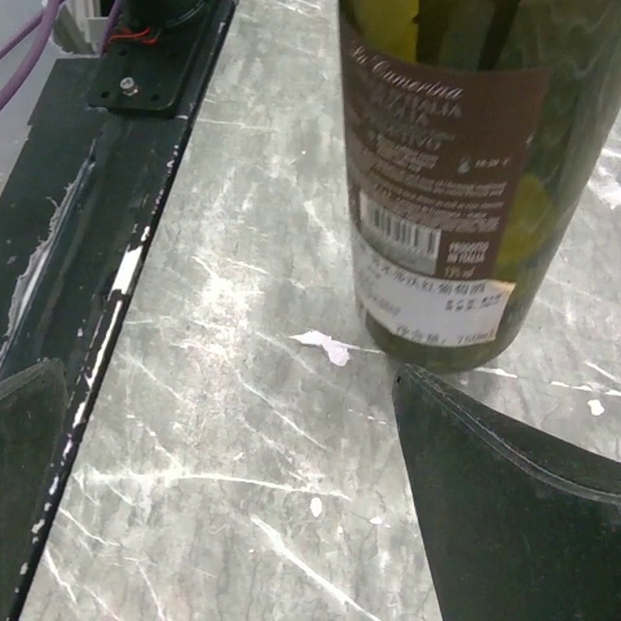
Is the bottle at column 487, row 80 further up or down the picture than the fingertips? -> The bottle at column 487, row 80 is further up in the picture.
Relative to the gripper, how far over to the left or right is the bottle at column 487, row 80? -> It's 0.057 m to the right.
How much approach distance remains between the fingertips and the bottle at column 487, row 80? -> 0.033 m in the pointing direction.
